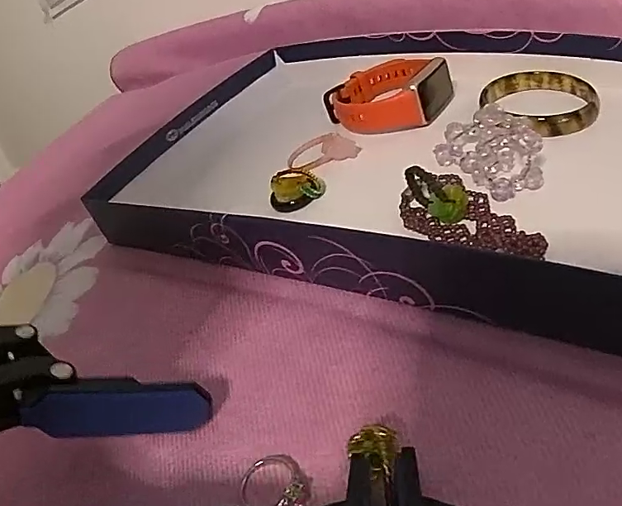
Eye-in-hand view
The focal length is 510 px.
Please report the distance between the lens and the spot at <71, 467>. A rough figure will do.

About 6 in

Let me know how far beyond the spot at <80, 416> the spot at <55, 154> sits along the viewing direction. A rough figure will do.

About 14 in

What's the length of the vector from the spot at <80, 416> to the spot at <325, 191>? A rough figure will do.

About 6 in

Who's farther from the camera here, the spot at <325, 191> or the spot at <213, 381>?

The spot at <325, 191>

